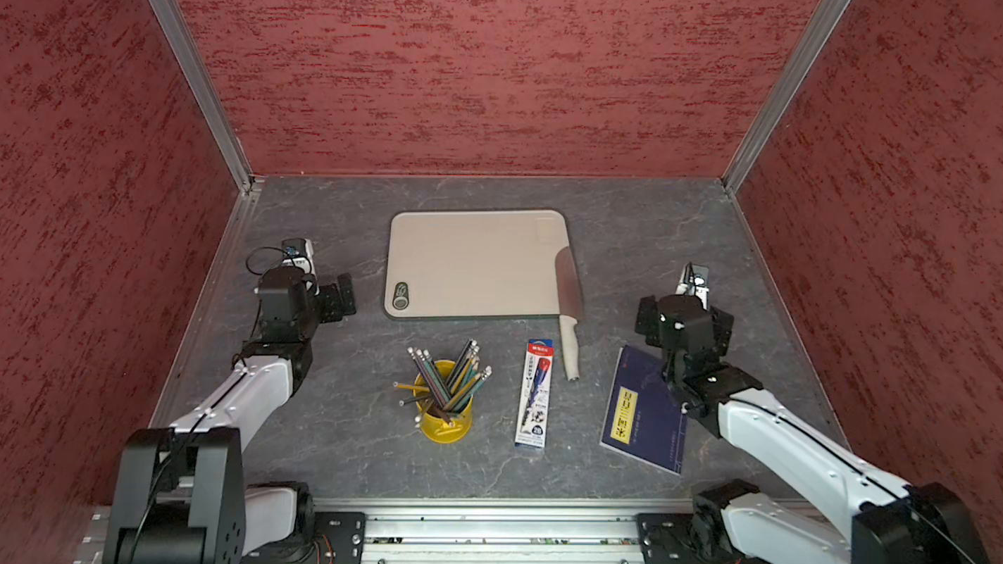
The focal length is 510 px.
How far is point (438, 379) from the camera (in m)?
0.794
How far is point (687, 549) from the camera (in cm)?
74.2
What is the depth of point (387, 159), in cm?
123.5
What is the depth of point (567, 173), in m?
1.268
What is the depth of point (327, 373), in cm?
92.5
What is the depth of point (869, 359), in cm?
85.0
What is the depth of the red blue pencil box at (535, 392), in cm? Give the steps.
Physical span ≈ 19.1 cm
Edges: (529, 447), (541, 338)
Apparent span = √((541 − 529)² + (447 − 338)²) = 110 px
Distance = focal length × physical span ÷ apparent span = 510 × 19.1 ÷ 110 = 88.6 cm
